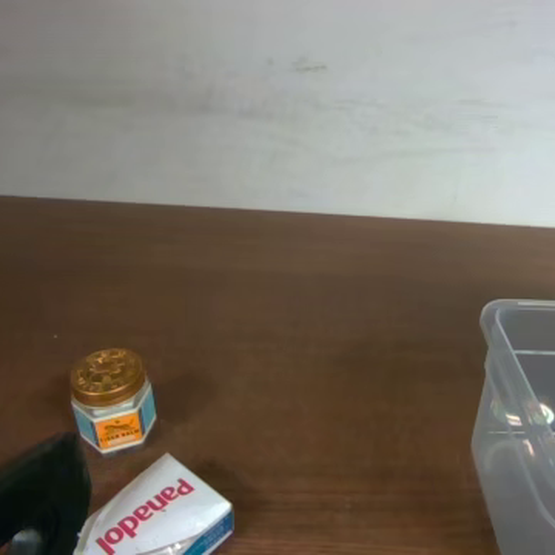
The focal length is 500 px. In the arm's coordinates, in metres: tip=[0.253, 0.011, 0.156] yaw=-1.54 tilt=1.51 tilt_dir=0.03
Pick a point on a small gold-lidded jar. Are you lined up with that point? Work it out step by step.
Small gold-lidded jar: pixel (108, 378)
Where the gripper would land, going straight down: below the image
Error right in the image ≈ -0.119 m
Error up in the image ≈ 0.146 m
Image right, in the arm's axes = (cos(yaw), sin(yaw)) = (cos(-1.54), sin(-1.54)) = (0.031, -1.000)
Image up, in the arm's axes = (-sin(yaw), cos(yaw)) = (1.000, 0.031)
Move = error right × image right + error up × image up = -0.119 × (0.031, -1.000) + 0.146 × (1.000, 0.031) = (0.142, 0.124) m
Target = tip + move = (0.253, 0.011) + (0.142, 0.124) = (0.395, 0.135) m
Distance to move = √(0.142² + 0.124²) = 0.189 m
Lined up (within 0.02 m)? 0.189 ≥ 0.02, so no
